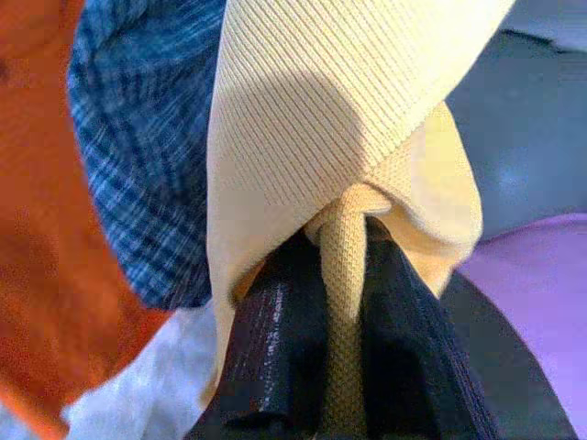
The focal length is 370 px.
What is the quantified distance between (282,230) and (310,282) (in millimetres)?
12

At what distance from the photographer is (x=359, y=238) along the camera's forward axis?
0.216 ft

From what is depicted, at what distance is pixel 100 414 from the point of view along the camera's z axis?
0.721m

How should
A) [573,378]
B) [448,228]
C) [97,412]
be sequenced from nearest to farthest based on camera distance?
[448,228]
[573,378]
[97,412]

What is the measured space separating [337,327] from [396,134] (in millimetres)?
34

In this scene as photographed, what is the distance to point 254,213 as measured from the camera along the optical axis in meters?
0.072

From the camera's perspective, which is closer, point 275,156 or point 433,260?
point 275,156

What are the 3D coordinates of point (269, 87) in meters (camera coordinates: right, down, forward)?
(-0.005, -0.023, 0.067)

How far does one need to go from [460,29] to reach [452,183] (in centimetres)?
6.3

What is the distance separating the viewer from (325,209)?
0.068m

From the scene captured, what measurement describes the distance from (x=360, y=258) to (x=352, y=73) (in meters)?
0.031

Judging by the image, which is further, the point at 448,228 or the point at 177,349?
the point at 177,349

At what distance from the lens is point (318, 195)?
0.212 feet

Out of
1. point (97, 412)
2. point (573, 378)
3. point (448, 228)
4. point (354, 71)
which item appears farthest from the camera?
point (97, 412)

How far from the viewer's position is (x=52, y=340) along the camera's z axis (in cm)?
53.2

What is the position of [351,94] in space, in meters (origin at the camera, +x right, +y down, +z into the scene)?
(0.009, -0.020, 0.061)

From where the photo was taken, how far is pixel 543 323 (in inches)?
13.69

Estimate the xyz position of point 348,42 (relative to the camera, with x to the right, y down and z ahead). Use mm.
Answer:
(9, -29, 61)

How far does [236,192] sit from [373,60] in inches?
1.39

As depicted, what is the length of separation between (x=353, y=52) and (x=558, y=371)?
0.377m

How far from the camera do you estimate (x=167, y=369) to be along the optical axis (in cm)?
77.7

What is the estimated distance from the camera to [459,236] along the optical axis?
111 mm

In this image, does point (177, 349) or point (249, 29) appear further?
point (177, 349)
